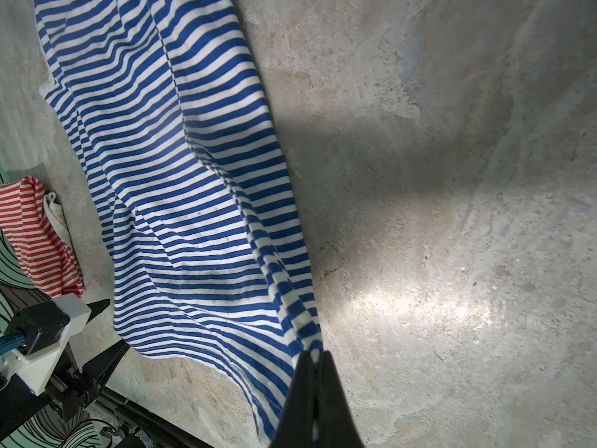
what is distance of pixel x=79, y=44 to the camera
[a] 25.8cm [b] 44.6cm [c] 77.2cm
[a]
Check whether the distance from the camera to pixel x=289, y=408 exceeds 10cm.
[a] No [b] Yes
[a]
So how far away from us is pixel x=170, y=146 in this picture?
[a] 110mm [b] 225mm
[b]
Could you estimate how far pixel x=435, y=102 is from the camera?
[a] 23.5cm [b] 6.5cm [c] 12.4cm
[c]
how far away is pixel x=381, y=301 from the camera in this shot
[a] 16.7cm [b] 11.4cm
[a]
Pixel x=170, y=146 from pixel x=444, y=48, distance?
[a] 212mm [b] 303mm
[a]
